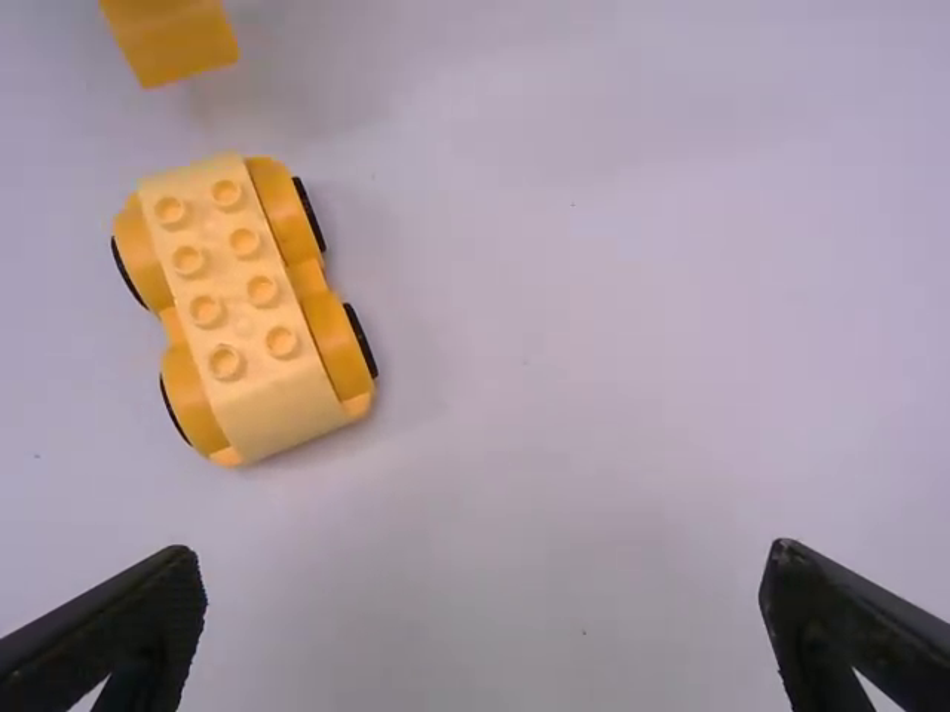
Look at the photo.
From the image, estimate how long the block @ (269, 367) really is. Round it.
9 centimetres

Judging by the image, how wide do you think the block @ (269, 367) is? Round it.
5 centimetres

